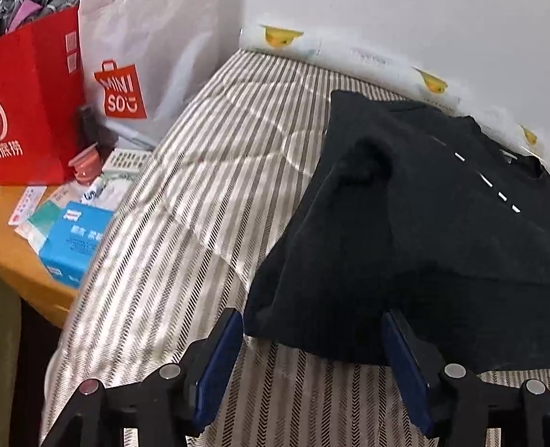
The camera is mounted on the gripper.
| point (271, 20) depth (from camera) | 37.7 centimeters. |
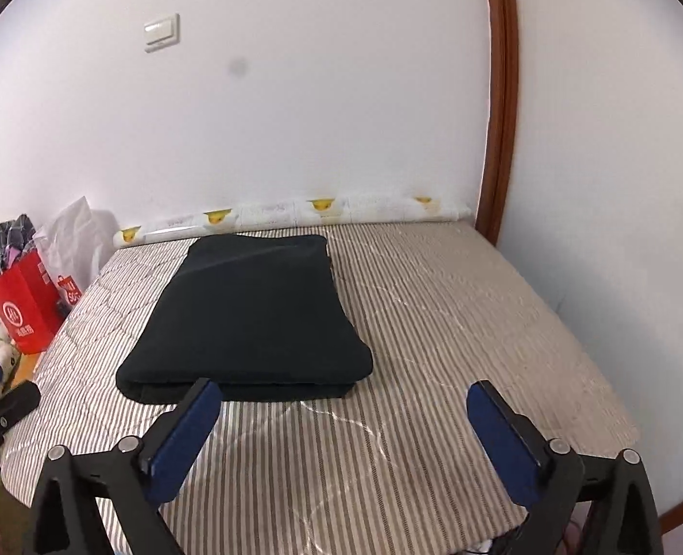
| point (417, 149) depth (from camera) | 68.0 centimeters. |
